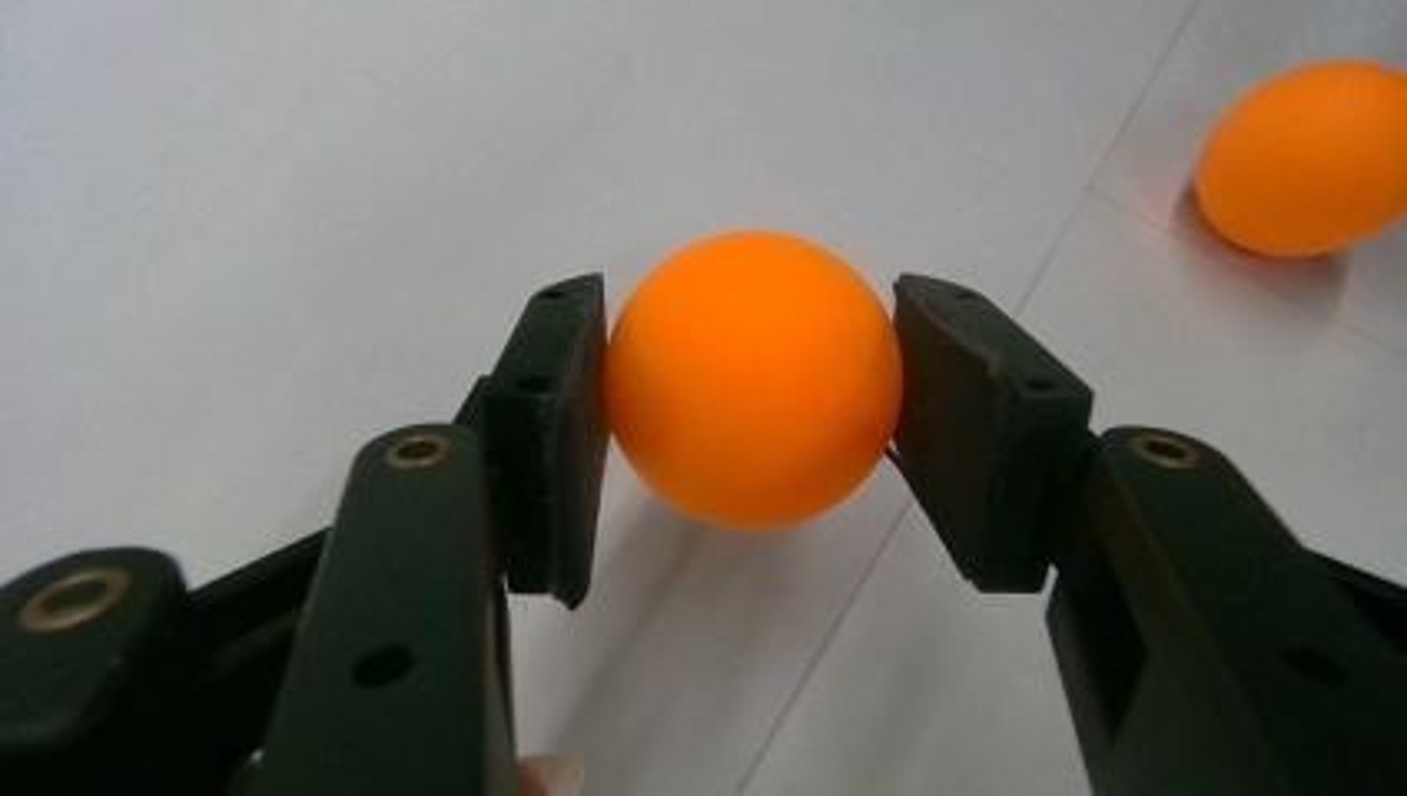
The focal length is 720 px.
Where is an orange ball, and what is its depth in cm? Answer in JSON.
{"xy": [754, 379], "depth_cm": 8.3}
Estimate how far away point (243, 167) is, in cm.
16.0
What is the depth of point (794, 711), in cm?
12.1
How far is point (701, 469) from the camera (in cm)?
8.8
